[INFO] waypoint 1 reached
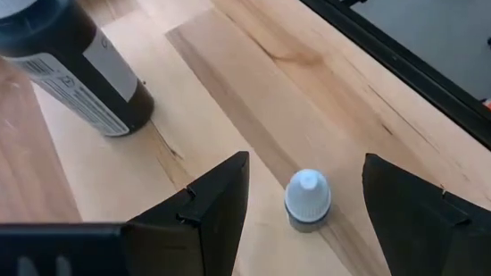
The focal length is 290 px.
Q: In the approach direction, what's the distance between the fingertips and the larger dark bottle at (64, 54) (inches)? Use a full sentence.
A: Only counting the approach direction, the larger dark bottle at (64, 54) is forward of the fingertip plane by 0.7 inches.
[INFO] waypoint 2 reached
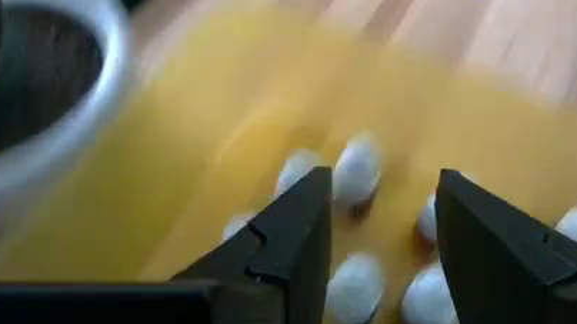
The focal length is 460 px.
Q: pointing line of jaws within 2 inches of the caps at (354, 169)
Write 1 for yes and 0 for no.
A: 1
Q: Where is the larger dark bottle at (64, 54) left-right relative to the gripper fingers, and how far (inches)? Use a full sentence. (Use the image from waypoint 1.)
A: The arm's lateral step to align the jaws with the larger dark bottle at (64, 54) is 3.8 inches to the left.
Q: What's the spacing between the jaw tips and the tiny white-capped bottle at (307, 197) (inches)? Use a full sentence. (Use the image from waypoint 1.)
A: Measured at the fingertips, my distance to the tiny white-capped bottle at (307, 197) is 0.4 inches.
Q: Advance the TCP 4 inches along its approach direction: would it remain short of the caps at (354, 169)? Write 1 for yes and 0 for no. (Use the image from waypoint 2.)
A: 0
